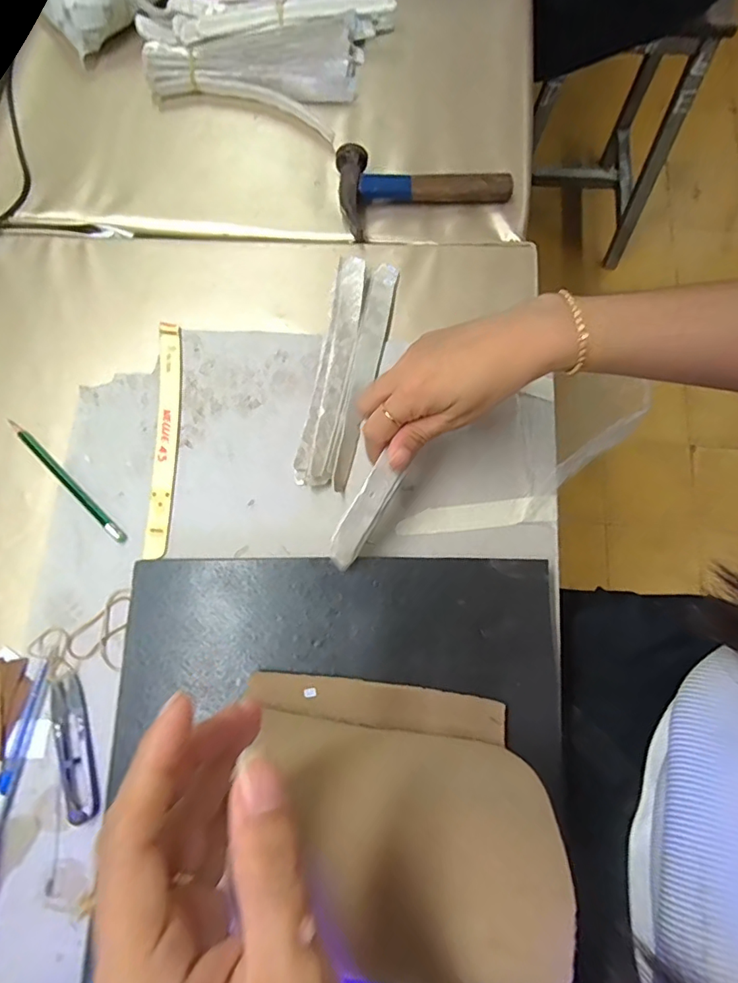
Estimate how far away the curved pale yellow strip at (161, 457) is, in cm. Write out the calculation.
Edge pixels: (173, 325), (155, 559)
Real size across the line of sight ~ 19.5 cm
Size in pixels = sqrt((173 - 155)**2 + (559 - 325)**2) = 235 px
Focal length ~ 510 px
Distance from the camera = focal length * real size / size in pixels = 510 * 19.5 / 235 = 42.3 cm
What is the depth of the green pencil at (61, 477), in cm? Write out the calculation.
Edge pixels: (11, 423), (125, 543)
Real size across the line of sight ~ 13.4 cm
Size in pixels = sqrt((125 - 11)**2 + (543 - 423)**2) = 166 px
Distance from the camera = focal length * real size / size in pixels = 510 * 13.4 / 166 = 41.2 cm
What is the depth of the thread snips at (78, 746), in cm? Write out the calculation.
Edge pixels: (61, 668), (85, 823)
Real size across the line of sight ~ 11.3 cm
Size in pixels = sqrt((85 - 61)**2 + (823 - 668)**2) = 157 px
Distance from the camera = focal length * real size / size in pixels = 510 * 11.3 / 157 = 36.7 cm
